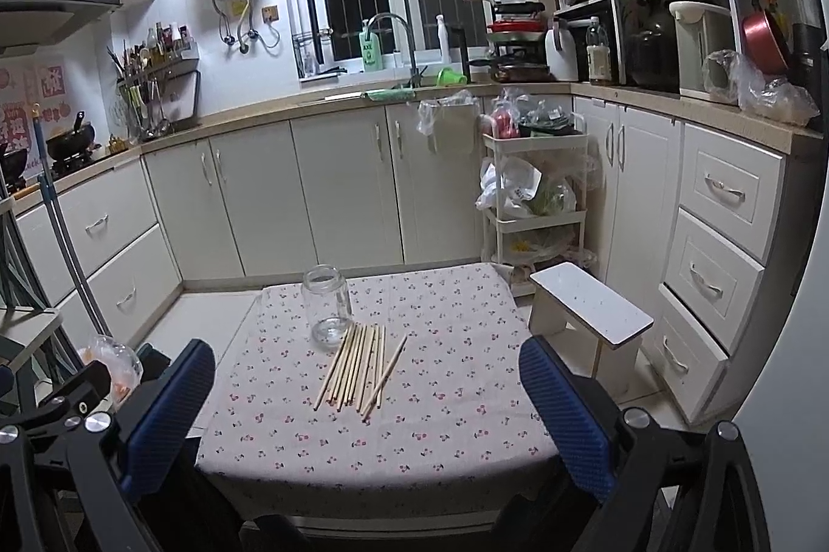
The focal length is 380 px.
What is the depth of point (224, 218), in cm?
158.9
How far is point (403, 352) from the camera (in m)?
0.602
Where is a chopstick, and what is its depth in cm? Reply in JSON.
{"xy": [400, 348], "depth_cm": 61.1}
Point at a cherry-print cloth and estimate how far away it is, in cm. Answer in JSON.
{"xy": [457, 438], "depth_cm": 41.9}
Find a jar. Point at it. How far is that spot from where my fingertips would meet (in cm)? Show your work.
Where the fingertips would meet: pixel (370, 342), depth ≈ 12.9 cm
Jar: pixel (326, 288), depth ≈ 62.4 cm
Ahead = object depth - fingertip depth = 62.4 - 12.9 = 49.5 cm
Right of the fingertips ≈ -7.0 cm
Down from the fingertips ≈ 4.6 cm
Total distance = √(ahead² + right² + down²) = √(49.5² + (-7.0)² + 4.6²) = 50.2 cm
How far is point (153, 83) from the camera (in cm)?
167.6
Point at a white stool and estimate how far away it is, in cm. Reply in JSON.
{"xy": [565, 291], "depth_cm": 93.3}
